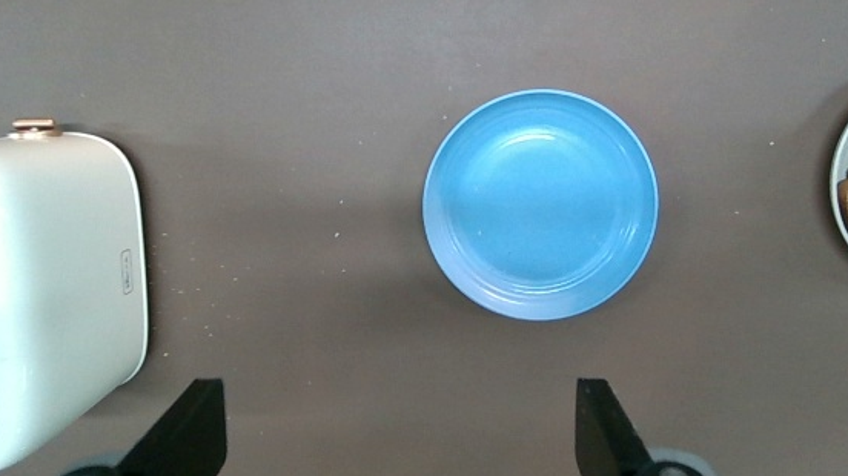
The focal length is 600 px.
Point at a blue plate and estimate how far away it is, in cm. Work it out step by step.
Location: (543, 201)
Edges: (458, 287), (623, 122)
Apparent size = sqrt((623 - 458)^2 + (287 - 122)^2) = 233 px
Actual size: about 19.9 cm
Distance = focal length * actual size / apparent size = 600 * 19.9 / 233 = 51.2 cm
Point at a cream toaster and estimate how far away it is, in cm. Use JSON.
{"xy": [43, 240], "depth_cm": 40.1}
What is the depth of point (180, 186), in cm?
53.4
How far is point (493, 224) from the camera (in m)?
0.523
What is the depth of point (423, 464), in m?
0.557
